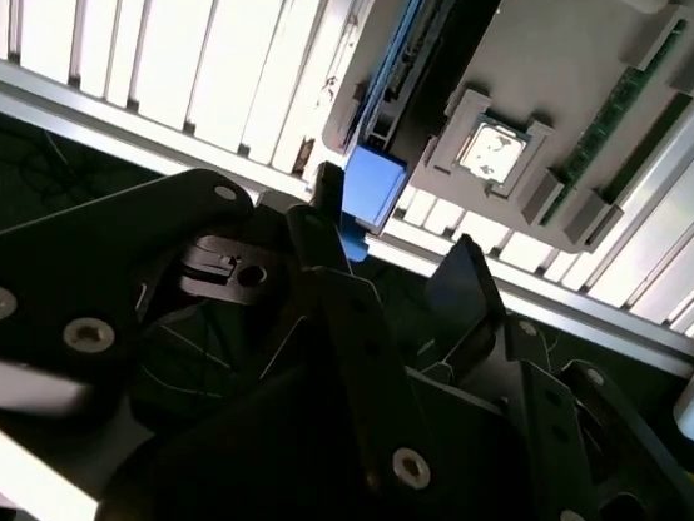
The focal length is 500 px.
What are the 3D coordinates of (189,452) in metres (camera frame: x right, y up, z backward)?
(-0.020, -0.024, -0.062)

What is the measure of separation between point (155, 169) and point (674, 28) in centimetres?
33.5

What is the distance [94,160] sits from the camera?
125.1 centimetres

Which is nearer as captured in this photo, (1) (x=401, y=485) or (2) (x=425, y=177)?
(1) (x=401, y=485)

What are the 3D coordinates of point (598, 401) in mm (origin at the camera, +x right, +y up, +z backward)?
(56, -32, -109)

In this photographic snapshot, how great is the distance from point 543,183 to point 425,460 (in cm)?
29.8

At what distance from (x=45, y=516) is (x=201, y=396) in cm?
166.8

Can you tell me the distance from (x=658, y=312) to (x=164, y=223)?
1.358ft

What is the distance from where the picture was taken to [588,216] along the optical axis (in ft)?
1.079

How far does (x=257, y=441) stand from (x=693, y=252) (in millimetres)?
401

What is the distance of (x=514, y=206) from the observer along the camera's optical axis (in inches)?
13.41

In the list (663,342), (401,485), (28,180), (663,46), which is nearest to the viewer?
(401,485)

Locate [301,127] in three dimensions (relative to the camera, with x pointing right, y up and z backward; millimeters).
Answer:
(-31, 91, -337)

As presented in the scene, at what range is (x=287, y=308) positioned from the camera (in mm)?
100

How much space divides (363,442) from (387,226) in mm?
312

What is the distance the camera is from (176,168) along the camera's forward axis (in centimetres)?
35.6

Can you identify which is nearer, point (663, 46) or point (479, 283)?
point (479, 283)

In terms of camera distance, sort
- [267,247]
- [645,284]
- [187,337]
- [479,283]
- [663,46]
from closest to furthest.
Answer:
[267,247]
[479,283]
[663,46]
[645,284]
[187,337]

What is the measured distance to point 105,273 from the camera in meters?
0.076

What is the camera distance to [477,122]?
30.8cm

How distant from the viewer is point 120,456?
2.55 inches

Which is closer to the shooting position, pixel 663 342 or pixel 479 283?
pixel 479 283

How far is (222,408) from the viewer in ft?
0.229
